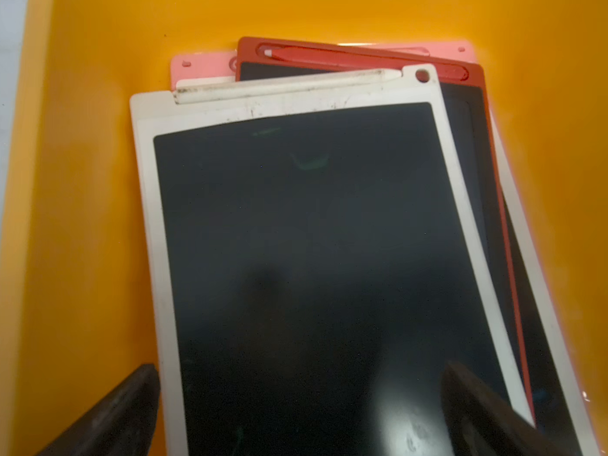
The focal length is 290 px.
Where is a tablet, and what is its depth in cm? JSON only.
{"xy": [321, 282], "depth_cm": 12.5}
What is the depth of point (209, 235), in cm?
12.2
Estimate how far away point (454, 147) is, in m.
0.15
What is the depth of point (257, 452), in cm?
11.0
